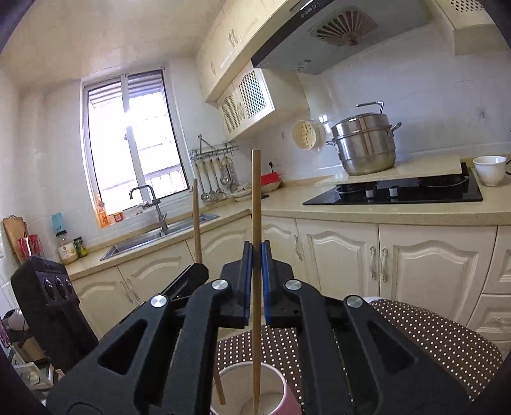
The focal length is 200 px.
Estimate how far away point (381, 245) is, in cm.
51.9
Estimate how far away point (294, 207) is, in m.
0.910
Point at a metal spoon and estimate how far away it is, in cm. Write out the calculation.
Position in the image: (220, 195)
Edges: (211, 158), (222, 199)
Span in the image = sqrt((222 - 211)^2 + (199 - 158)^2) = 42 px
Actual span: about 37.0 cm
Distance = focal length * actual span / span in the image = 200 * 37.0 / 42 = 176.2 cm
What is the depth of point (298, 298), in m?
0.069
